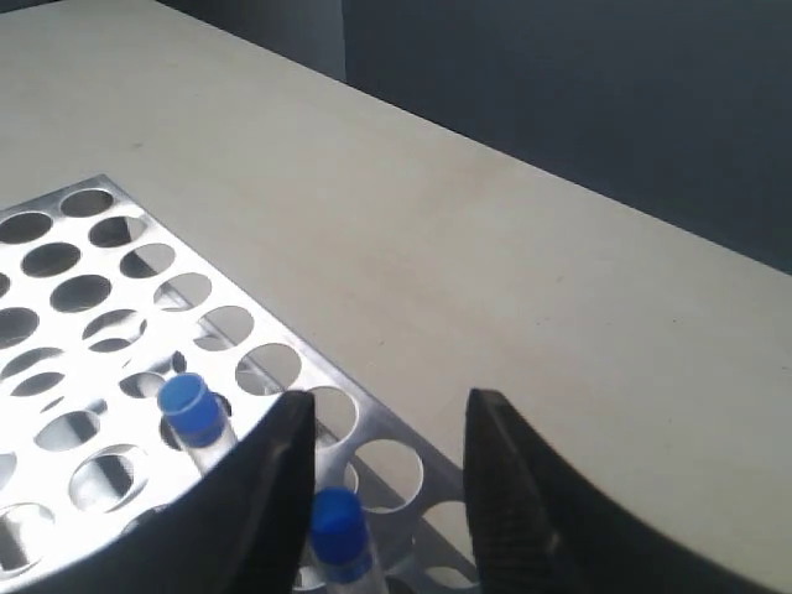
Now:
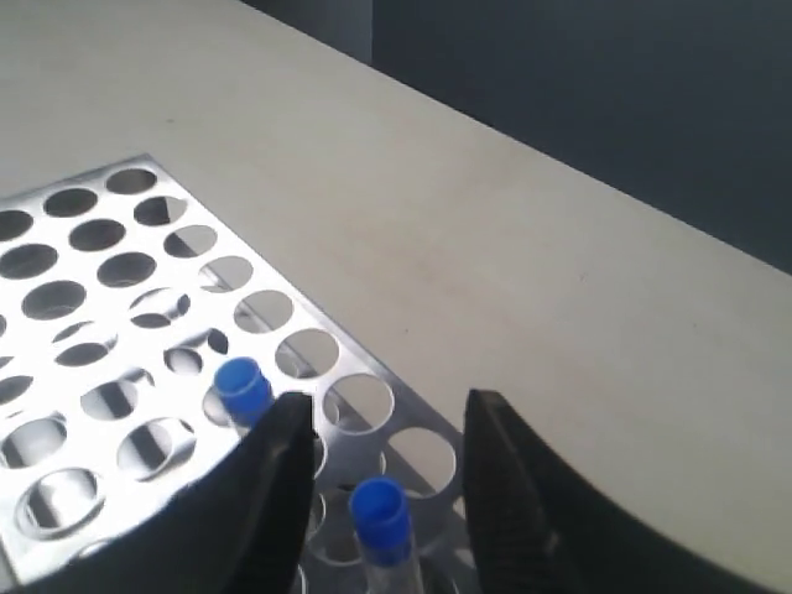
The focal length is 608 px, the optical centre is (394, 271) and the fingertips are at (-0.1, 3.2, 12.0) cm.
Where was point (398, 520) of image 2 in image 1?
[357, 533]
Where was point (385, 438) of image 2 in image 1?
[352, 451]
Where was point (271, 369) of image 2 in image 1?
[231, 386]
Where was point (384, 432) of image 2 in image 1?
[350, 444]
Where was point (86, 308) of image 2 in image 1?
[38, 335]
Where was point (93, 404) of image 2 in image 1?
[45, 434]
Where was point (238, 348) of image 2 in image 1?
[195, 367]
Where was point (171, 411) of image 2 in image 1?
[124, 437]
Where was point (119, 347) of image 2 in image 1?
[71, 372]
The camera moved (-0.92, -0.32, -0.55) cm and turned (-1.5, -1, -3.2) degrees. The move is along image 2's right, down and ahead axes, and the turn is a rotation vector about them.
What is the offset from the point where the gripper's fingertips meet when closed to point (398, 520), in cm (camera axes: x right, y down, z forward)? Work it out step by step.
Same point in image 1: (357, 533)
Lens distortion: small
With the camera's turn undone = (357, 533) rotated by (1.5, 1, 3.2) degrees = (354, 512)
Parallax in x = 354 - 398 = -44 px
Pixels from centre = 354 - 394 = -40 px
Depth = (focal length · move right - pixels from centre · move ahead) / parallax = (608 · (-0.92) - (-40) · (-0.55)) / (-44) = (-559.36 - 22) / (-44) = -581.36 / (-44) = 13.2 cm
Right of the camera = (x - centre x) · depth / focal length = (398 - 394) · 13.2 / 608 = 0.1 cm
Down from the camera = (y - centre y) · depth / focal length = (520 - 271) · 13.2 / 608 = 5.4 cm
From the fingertips = (right, down, depth) - fingertips = (0.1, 5.4, 13.2) - (-0.1, 3.2, 12.0) = (0.2, 2.2, 1.2) cm
Between the fingers? no
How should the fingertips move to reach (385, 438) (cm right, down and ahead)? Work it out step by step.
Same point in image 1: (352, 451)
Lens distortion: small
With the camera's turn undone = (352, 451) rotated by (1.5, 1, 3.2) degrees = (353, 431)
Parallax in x = 353 - 385 = -32 px
Pixels from centre = 353 - 394 = -41 px
Depth = (focal length · move right - pixels from centre · move ahead) / parallax = (608 · (-0.92) - (-41) · (-0.55)) / (-32) = (-559.36 - 22.55) / (-32) = -581.91 / (-32) = 18.2 cm
Right of the camera = (x - centre x) · depth / focal length = (385 - 394) · 18.2 / 608 = -0.3 cm
Down from the camera = (y - centre y) · depth / focal length = (438 - 271) · 18.2 / 608 = 5.0 cm
From the fingertips = (right, down, depth) - fingertips = (-0.3, 5.0, 18.2) - (-0.1, 3.2, 12.0) = (-0.2, 1.8, 6.2) cm
Between the fingers? no
